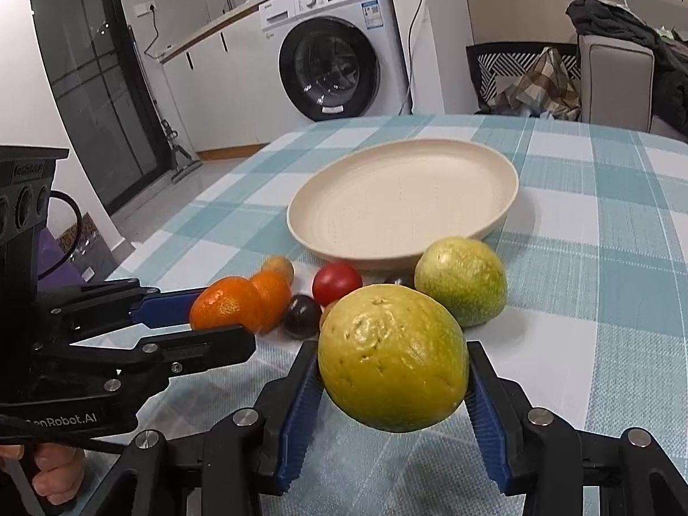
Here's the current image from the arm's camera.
Q1. Find which of the tomato near 336,280 and the cream plate lies farther from the camera.
A1. The cream plate.

Q2. need width of the yellow-green fruit near 392,351
(Unit: cm)
A2. 4.3 centimeters.

Q3. Depth reading at the yellow-green fruit near 392,351? (Unit: cm)
A3. 8.7 centimeters.

